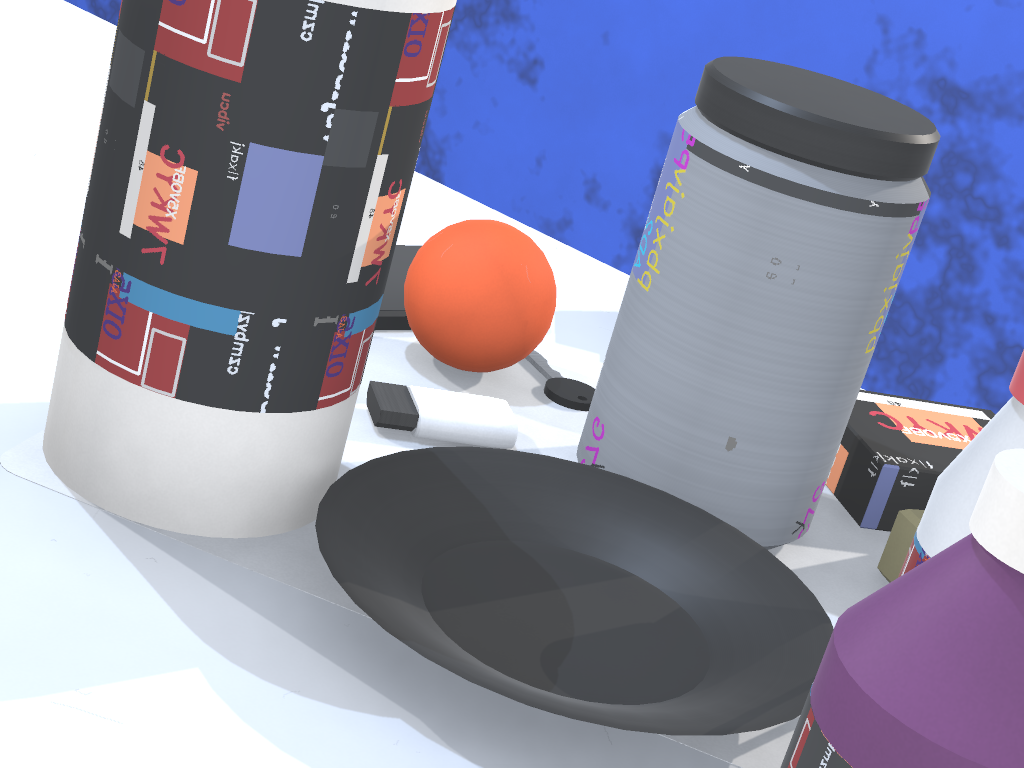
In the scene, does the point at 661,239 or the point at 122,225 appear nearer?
the point at 122,225

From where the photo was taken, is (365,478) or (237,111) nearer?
(237,111)

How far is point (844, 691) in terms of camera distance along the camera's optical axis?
321mm

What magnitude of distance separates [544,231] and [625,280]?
0.425 metres

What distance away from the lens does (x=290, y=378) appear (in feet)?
1.604

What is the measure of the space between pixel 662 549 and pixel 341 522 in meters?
0.108

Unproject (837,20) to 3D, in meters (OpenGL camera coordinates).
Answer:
(0.199, 0.222, -1.087)

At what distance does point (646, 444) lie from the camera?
1.865 feet

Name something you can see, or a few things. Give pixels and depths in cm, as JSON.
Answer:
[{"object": "ball", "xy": [480, 295], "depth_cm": 63.2}, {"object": "key", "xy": [562, 386], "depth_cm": 66.9}]

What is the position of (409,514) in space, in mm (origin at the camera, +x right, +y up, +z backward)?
(-30, -38, -522)

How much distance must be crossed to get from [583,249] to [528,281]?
1.934 ft

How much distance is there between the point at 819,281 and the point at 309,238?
16.2cm

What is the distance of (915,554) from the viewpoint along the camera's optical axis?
1.387 ft

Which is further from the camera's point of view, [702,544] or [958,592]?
[702,544]

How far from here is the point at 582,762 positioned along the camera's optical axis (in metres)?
0.447

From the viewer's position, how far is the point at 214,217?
1.523 ft

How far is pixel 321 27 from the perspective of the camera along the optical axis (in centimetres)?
44.7

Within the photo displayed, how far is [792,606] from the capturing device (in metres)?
0.520
